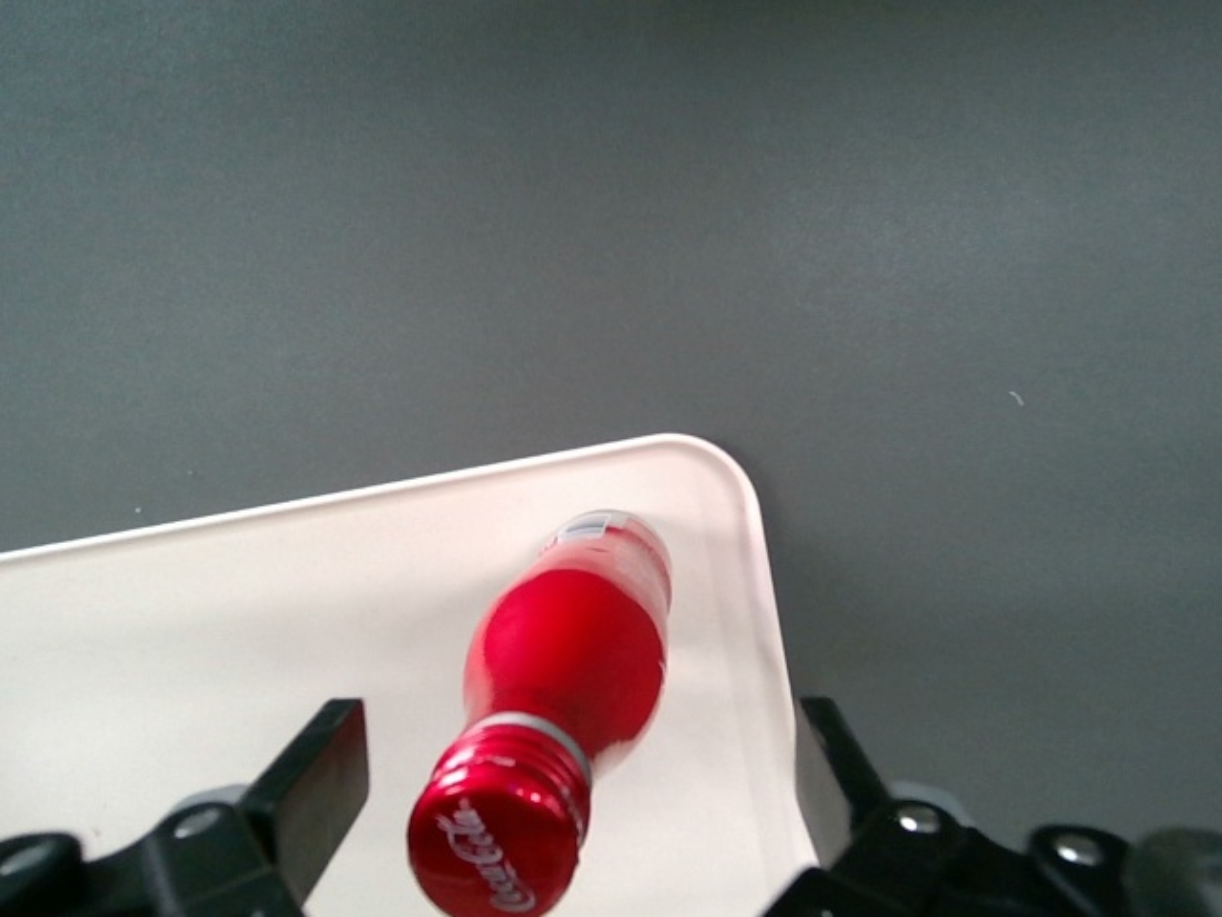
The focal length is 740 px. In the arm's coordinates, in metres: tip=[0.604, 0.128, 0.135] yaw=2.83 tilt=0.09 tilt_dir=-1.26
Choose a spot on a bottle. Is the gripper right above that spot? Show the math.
Bottle: at (556, 707)
Spot straight below the gripper: (573, 712)
Error right in the image: about -0.002 m
Error up in the image: about 0.005 m
Image right, in the arm's axes = (cos(yaw), sin(yaw)) = (cos(2.83), sin(2.83)) = (-0.952, 0.307)
Image up, in the arm's axes = (-sin(yaw), cos(yaw)) = (-0.307, -0.952)
Move = error right * image right + error up * image up = -0.002 * (-0.952, 0.307) + 0.005 * (-0.307, -0.952) = (0.000, -0.005) m
Goal = tip + move = (0.604, 0.128) + (0.000, -0.005) = (0.604, 0.123) m
Distance to move = sqrt(0.000^2 + (-0.005)^2) = 0.005 m
Lined up (within 0.02 m)? 0.005 < 0.02, so yes
